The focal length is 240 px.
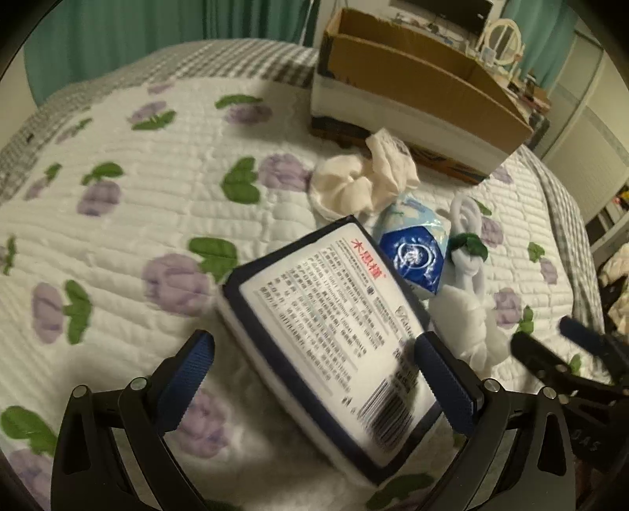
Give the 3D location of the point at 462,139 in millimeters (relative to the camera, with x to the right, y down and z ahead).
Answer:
(145, -121, 178)

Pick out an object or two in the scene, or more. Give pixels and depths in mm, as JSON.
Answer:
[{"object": "open cardboard box", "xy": [416, 94], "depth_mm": 148}, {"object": "small blue tissue packet", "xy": [416, 251], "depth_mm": 162}, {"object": "green bow", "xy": [467, 244], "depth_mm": 167}, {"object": "navy-edged white tissue pack", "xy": [334, 337], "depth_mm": 93}]

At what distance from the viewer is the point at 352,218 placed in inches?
4.71

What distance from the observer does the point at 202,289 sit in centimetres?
13.8

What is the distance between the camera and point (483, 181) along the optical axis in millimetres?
244

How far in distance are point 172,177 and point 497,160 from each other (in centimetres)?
32.0

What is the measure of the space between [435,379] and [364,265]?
0.061 metres

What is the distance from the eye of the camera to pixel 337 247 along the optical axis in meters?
0.108

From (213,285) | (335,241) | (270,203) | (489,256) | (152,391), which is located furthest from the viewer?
(489,256)

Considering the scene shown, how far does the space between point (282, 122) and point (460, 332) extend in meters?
0.237

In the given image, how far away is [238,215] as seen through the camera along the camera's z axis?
165 mm

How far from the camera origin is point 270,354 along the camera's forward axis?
0.084 m

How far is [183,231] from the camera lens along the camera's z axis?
0.152 m

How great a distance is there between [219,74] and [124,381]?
35.2 centimetres

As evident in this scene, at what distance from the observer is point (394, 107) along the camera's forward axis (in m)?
0.166

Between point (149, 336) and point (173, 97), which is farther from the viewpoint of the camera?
point (173, 97)

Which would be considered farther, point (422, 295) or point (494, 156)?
point (494, 156)

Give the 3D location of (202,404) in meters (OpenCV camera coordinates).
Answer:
(-0.063, 0.080, 0.112)
